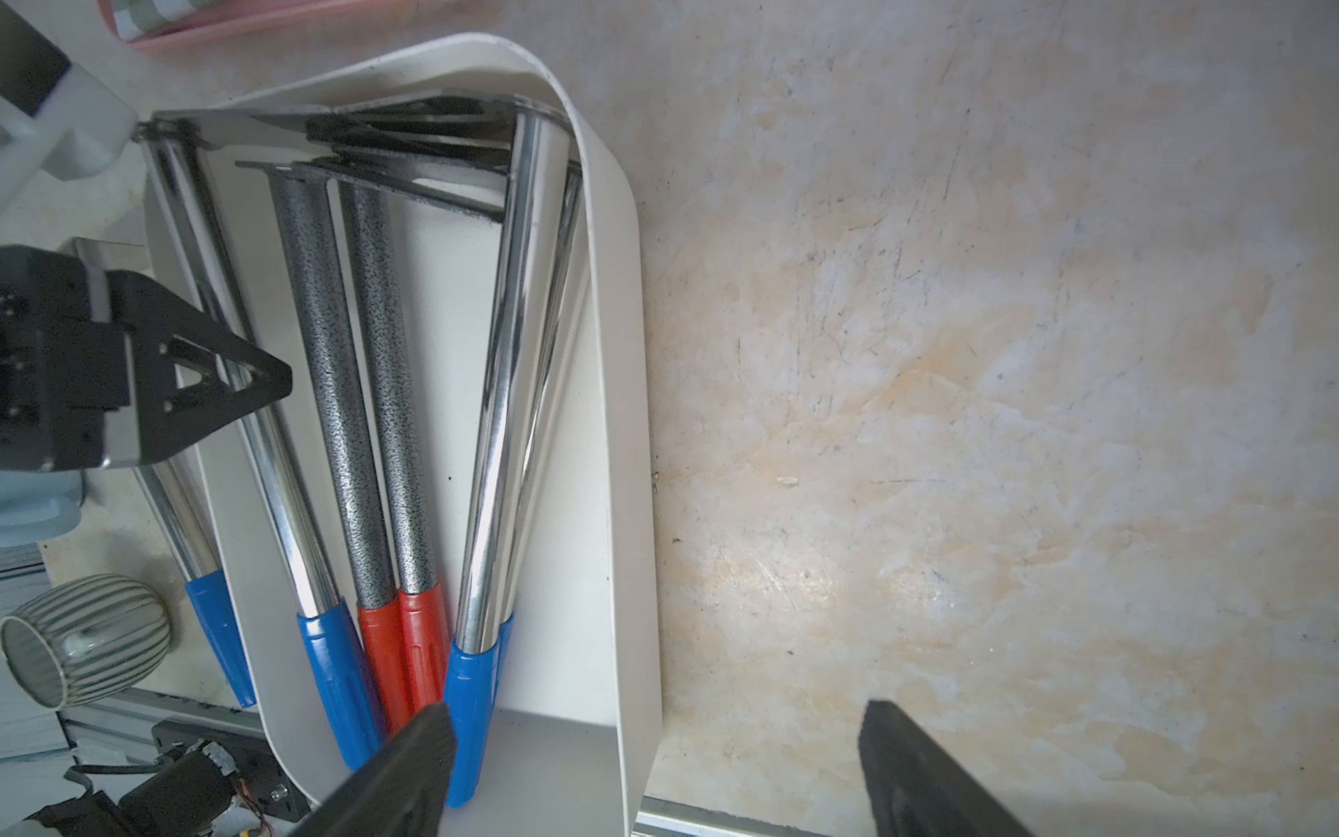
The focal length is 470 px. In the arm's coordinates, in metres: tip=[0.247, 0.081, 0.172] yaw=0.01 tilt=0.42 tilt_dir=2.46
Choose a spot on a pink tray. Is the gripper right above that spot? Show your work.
Pink tray: at (206, 27)
Spot straight below the gripper: (765, 480)
Gap right in the picture ≈ -0.346 m
Gap up in the picture ≈ 0.242 m
Picture right, in the arm's axes = (cos(yaw), sin(yaw)) = (cos(0.01), sin(0.01)) = (1.000, 0.010)
Picture up, in the arm's axes = (-sin(yaw), cos(yaw)) = (-0.010, 1.000)
Move = gap right × picture right + gap up × picture up = -0.346 × (1.000, 0.010) + 0.242 × (-0.010, 1.000) = (-0.348, 0.239) m
Goal = tip + move = (0.247, 0.081) + (-0.348, 0.239) = (-0.101, 0.320) m
Length of the move = √((-0.348)² + 0.239²) = 0.422 m
Lined up (within 0.02 m)? 0.422 ≥ 0.02, so no
